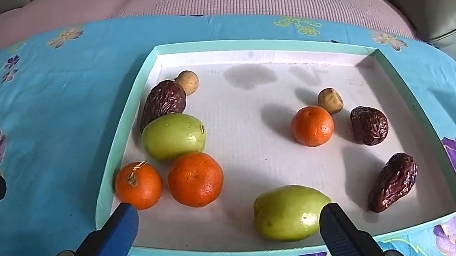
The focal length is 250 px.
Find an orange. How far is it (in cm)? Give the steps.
Location: (195, 178)
Opposite edges: (167, 179), (223, 179)
Apparent size = 223 - 167 = 56 px
True size ≈ 3.8 cm
Distance from the camera = focal length * true size / apparent size = 250 * 3.8 / 56 = 17.0 cm
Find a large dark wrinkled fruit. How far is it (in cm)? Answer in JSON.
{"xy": [398, 174], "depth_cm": 15.9}
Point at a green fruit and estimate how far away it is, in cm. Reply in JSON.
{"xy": [285, 213], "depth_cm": 14.4}
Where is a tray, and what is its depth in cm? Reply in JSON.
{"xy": [254, 85], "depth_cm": 26.7}
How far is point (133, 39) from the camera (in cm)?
35.2
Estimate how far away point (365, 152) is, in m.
0.21
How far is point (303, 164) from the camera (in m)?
0.20
